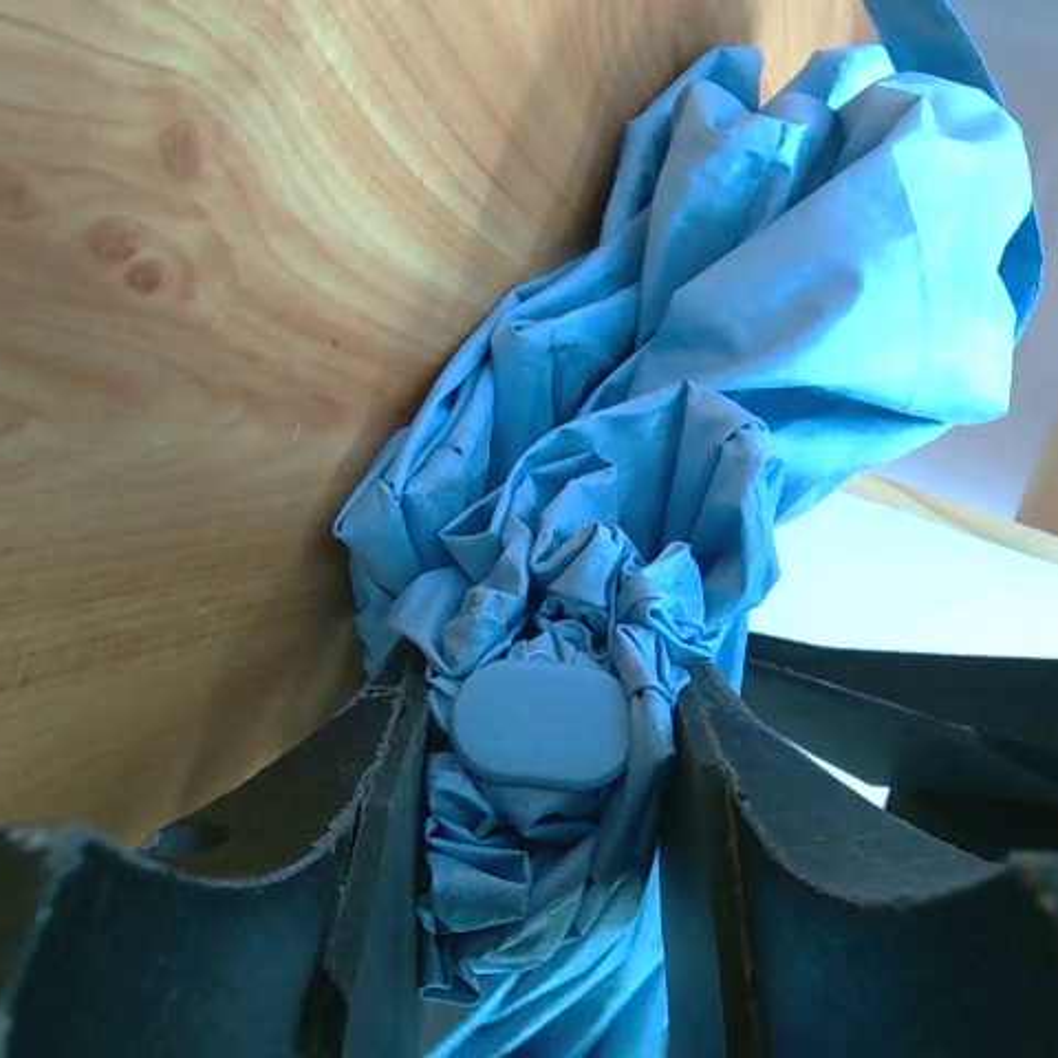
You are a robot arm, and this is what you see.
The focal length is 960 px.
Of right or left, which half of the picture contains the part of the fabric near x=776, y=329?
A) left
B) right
B) right

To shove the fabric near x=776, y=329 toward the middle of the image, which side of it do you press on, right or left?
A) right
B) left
A) right

